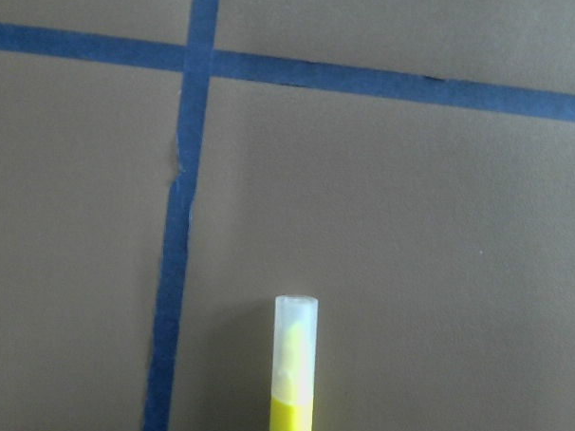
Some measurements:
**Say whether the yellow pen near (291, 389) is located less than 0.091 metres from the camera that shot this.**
nope

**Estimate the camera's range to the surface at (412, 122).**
Roughly 0.168 metres.

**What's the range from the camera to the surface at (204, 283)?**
The surface at (204, 283) sits about 0.167 metres away.

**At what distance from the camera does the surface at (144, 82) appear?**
It's about 0.165 metres away.

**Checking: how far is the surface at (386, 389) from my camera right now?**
I'd say 0.170 metres.

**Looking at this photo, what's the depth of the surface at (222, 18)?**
Somewhere near 0.166 metres.

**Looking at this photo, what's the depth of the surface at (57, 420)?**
Its depth is about 0.166 metres.

